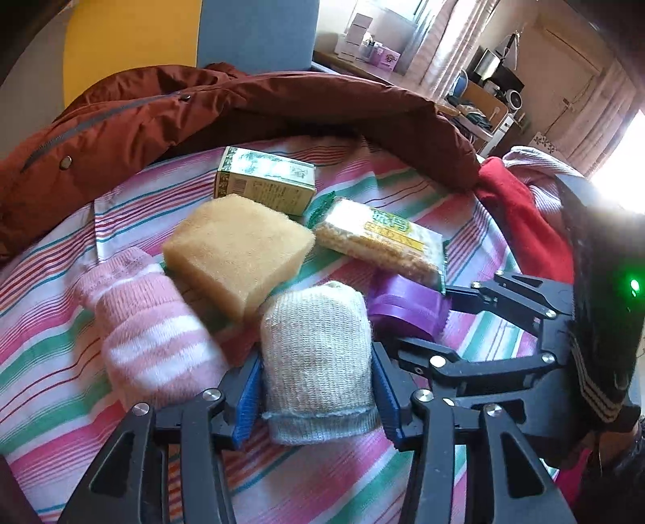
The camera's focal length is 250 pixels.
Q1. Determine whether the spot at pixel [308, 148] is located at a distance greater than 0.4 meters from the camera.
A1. no

